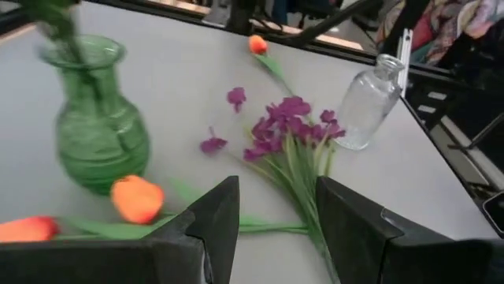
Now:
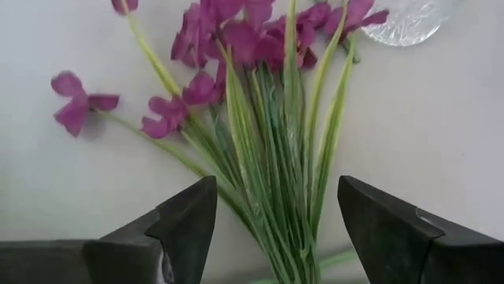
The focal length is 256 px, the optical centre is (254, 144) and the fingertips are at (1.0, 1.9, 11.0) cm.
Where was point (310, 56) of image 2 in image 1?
[313, 144]
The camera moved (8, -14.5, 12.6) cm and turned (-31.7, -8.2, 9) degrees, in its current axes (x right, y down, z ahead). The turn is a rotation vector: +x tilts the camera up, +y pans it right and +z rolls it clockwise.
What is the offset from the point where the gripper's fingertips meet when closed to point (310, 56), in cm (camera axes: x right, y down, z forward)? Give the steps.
Match in image 1: (313, 144)
Lens distortion: small
Without the rotation = (313, 144) rotated by (31.7, 8.2, -9) degrees = (356, -34)
Shift in y = -34 − 56 = -90 px
Pixels from centre = -34 − 144 = -178 px
Depth = (focal length × move down − pixels from centre × move ahead) / shift = (256 × (-14.5) − (-178) × 12.6) / (-90) = (-3712 − (-2242.8)) / (-90) = -1469.2 / (-90) = 16.3 cm
Right of the camera = (x − centre x) × depth / focal length = (310 − 254) × 16.3 / 256 = 3.6 cm
Down from the camera = (y − centre y) × depth / focal length = (56 − 144) × 16.3 / 256 = -5.6 cm
Offset = (right, down, depth) − fingertips = (3.6, -5.6, 16.3) − (1.0, 1.9, 11.0) = (2.6, -7.5, 5.3) cm
Would the fingertips close on that exact spot? no
